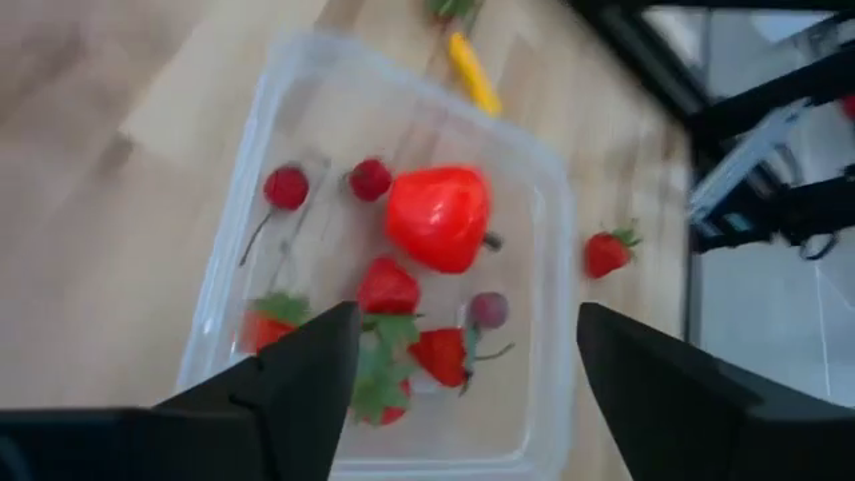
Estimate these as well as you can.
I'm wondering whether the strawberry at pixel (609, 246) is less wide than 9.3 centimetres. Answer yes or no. Yes.
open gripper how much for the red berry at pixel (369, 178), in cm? Approx. 2.1 centimetres.
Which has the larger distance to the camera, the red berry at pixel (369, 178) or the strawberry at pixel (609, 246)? The strawberry.
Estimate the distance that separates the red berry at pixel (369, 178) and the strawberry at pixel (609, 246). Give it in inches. Approx. 8.0 inches.
